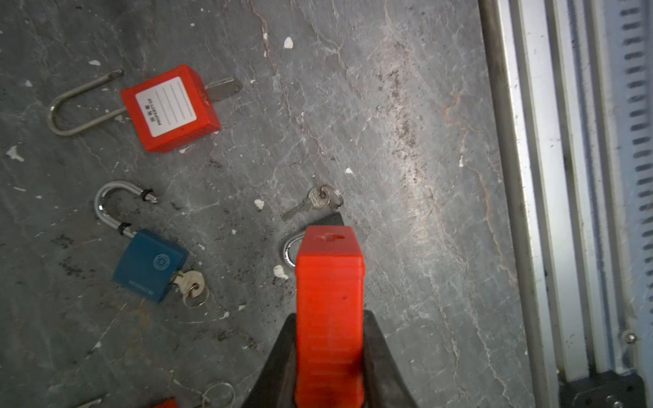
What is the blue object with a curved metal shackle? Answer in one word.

Padlock

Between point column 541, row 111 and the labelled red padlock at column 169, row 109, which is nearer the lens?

labelled red padlock at column 169, row 109

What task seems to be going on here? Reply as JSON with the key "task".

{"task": "handling or sorting padlocks and keys"}

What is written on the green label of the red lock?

The label is white, not green.

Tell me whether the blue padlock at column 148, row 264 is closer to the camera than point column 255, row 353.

yes

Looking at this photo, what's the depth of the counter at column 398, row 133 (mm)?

187

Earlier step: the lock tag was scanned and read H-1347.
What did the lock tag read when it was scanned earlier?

The lock tag read H-1347.

